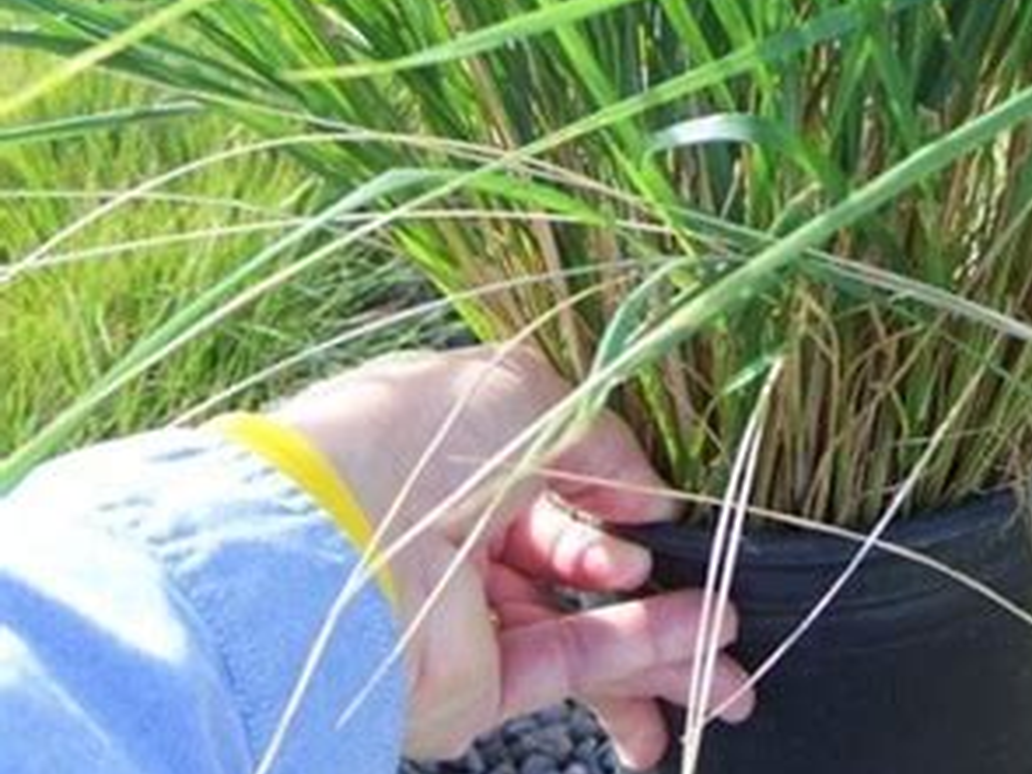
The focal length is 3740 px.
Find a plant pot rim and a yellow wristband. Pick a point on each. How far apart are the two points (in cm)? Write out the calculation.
Plant pot rim: at (904, 534), depth ≈ 116.5 cm
Yellow wristband: at (309, 478), depth ≈ 108.9 cm
Gap in the image plane ≈ 17.7 cm
Depth gap = 116.5 - 108.9 = 7.6 cm
Total distance = √(gap in the image plane² + depth gap²) = √(17.7² + 7.6²) = 19.3 cm
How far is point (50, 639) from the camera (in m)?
1.01
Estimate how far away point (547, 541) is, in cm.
119.6
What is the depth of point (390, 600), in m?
1.08
